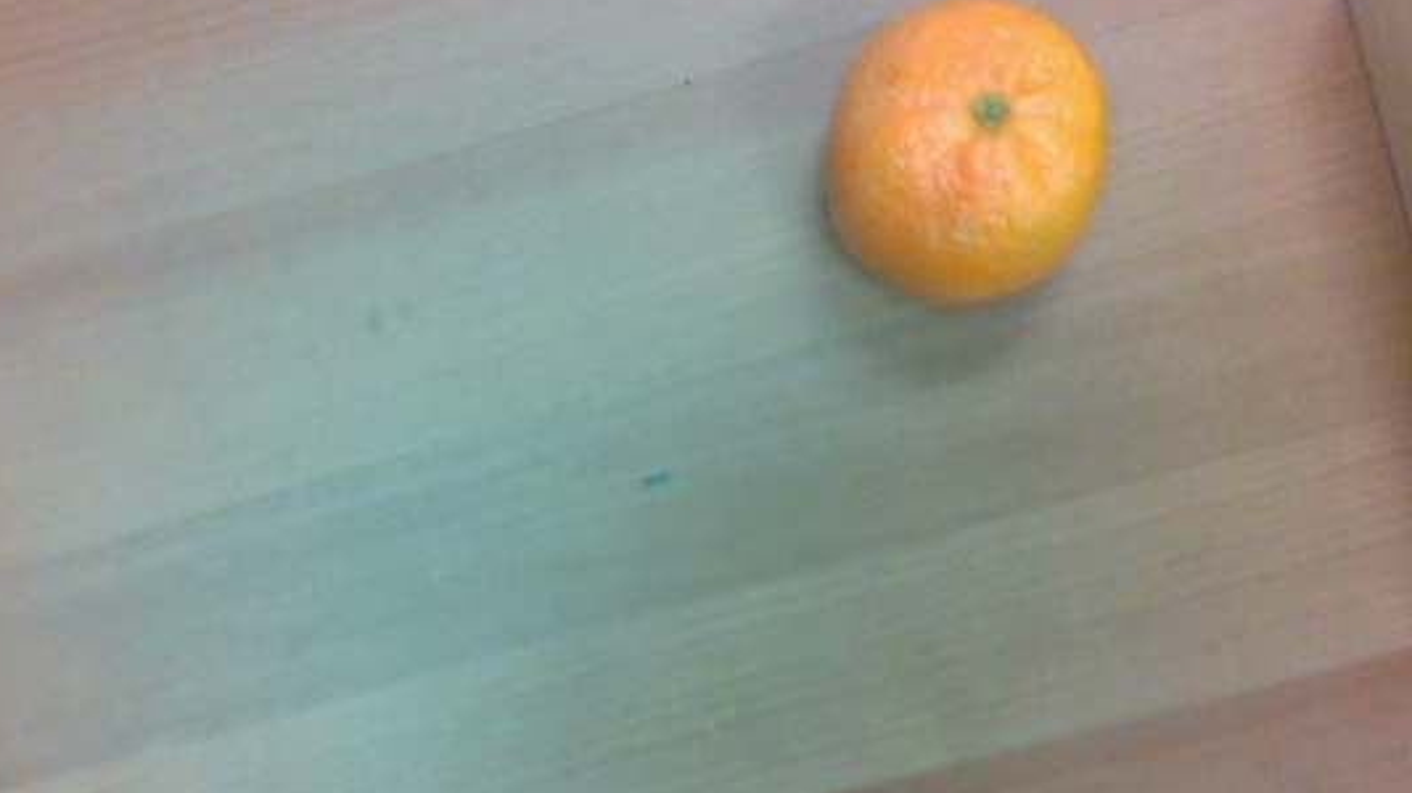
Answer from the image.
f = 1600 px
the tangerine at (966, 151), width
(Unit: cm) 5.0 cm
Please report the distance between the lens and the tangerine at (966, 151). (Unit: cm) 28.6 cm
